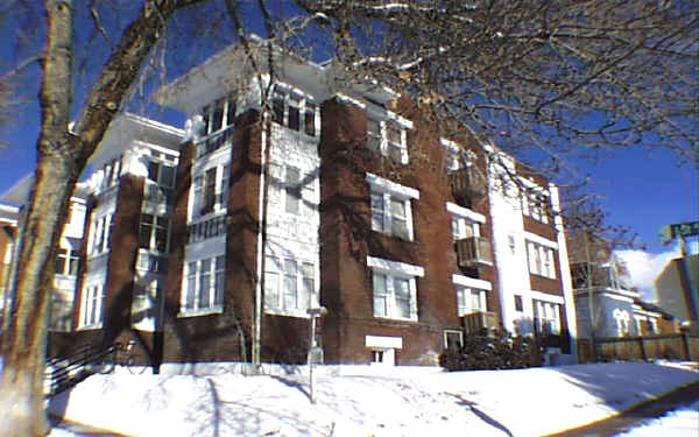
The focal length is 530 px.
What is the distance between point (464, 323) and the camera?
21.6 metres

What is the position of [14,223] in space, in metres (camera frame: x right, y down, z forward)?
(-24.12, 0.34, 37.94)

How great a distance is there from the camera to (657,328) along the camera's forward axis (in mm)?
49594

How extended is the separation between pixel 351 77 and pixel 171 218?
48.4 ft

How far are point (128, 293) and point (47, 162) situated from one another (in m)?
14.6

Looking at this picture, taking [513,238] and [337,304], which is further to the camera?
[513,238]

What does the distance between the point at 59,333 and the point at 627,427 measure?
22.5 m

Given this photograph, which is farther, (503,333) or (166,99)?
(503,333)

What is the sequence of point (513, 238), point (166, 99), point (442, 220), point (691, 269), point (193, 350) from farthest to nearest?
1. point (513, 238)
2. point (442, 220)
3. point (193, 350)
4. point (166, 99)
5. point (691, 269)

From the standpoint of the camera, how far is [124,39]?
8.39 metres

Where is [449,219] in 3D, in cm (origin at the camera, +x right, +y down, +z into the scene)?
(430, 5, 2273)

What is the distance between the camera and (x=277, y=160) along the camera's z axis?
61.4ft

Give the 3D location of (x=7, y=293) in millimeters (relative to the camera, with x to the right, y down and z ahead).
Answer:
(-6464, 1410, 9961)

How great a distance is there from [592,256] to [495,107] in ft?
103

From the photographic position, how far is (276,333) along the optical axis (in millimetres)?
16719

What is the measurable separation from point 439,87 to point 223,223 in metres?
10.9

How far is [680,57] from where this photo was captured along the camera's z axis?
21.5ft

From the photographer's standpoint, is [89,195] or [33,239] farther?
[89,195]

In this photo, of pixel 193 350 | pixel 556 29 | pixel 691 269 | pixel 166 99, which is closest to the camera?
pixel 691 269

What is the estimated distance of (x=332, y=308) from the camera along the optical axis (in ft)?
57.2

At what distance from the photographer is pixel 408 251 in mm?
20266

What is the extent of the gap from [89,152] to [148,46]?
198 cm

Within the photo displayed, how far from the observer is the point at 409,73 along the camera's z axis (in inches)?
361
